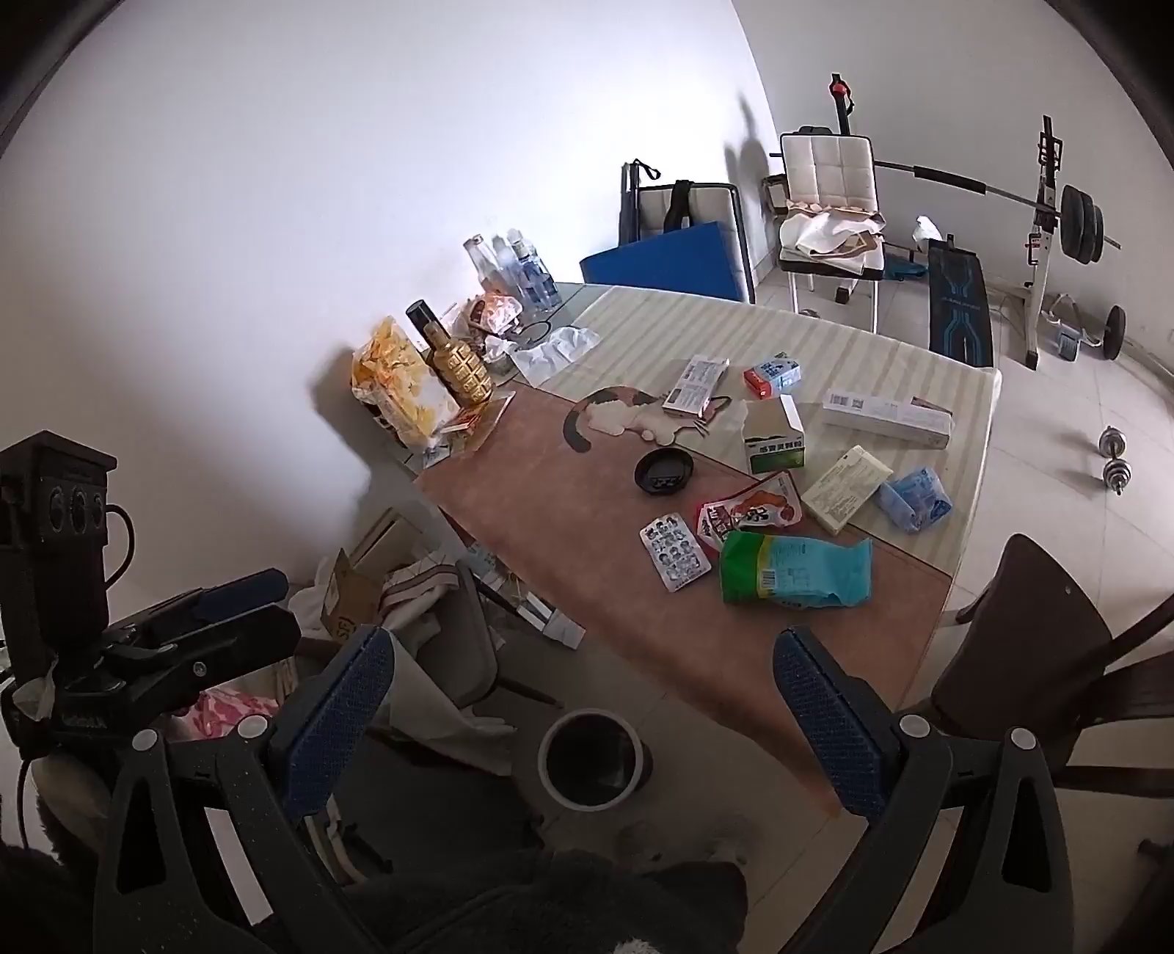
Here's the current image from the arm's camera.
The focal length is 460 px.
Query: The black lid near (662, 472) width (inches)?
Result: 3.5
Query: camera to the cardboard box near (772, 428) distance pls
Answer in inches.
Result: 22.0
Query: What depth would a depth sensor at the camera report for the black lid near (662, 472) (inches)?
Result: 27.1
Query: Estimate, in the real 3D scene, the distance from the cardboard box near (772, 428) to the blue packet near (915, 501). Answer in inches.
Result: 8.8
